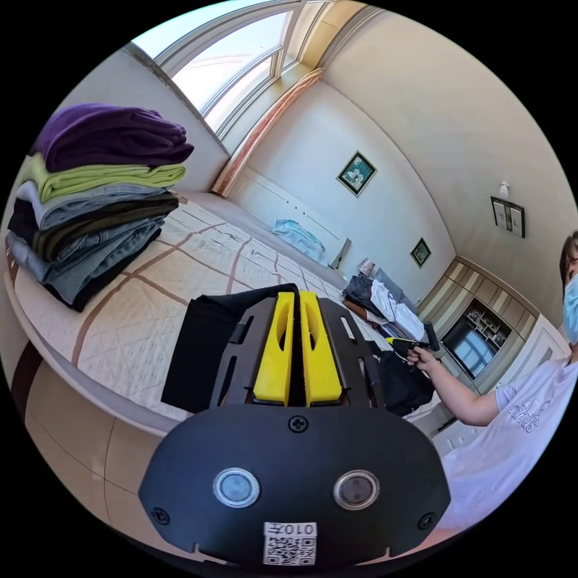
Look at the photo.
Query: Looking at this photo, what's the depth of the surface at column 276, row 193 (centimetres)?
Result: 196.5 centimetres from the camera.
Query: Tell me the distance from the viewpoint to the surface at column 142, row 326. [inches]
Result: Its depth is about 7.0 inches.
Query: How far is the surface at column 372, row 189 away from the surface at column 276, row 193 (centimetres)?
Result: I'd say 145.2 centimetres.
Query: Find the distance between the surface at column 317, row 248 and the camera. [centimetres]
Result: Approximately 200.1 centimetres.
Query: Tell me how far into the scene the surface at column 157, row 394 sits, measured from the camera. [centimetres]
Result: 15.0 centimetres, roughly.
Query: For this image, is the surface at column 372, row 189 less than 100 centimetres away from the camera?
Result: No
